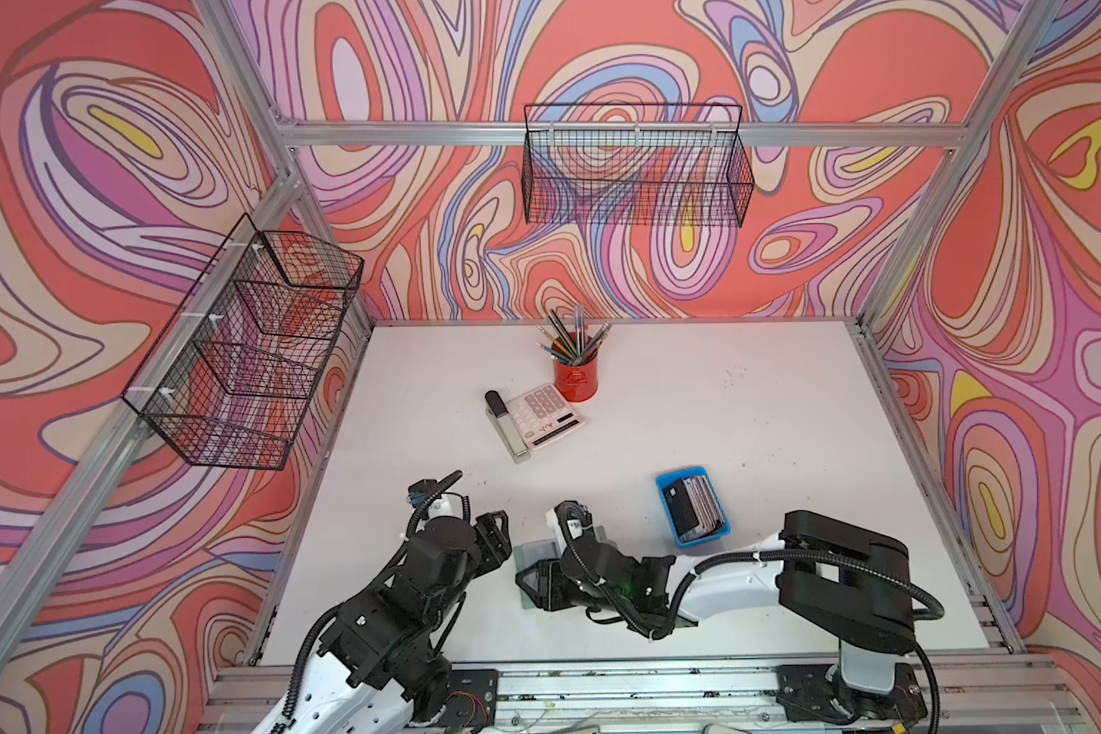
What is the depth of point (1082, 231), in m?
0.723
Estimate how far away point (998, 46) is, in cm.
83.3
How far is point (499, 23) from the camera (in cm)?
82.2
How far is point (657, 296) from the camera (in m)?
1.240
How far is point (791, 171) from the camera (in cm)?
101.5
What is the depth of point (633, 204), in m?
1.072
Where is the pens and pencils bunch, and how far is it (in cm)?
(578, 350), 106.3 cm
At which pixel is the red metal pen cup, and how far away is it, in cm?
(579, 384), 104.6 cm
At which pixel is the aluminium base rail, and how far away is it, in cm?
(506, 694), 75.8 cm
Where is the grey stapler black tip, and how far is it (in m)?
(496, 408), 1.021 m
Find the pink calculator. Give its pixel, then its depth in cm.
(541, 417), 103.7 cm
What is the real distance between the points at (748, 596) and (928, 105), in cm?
90.1
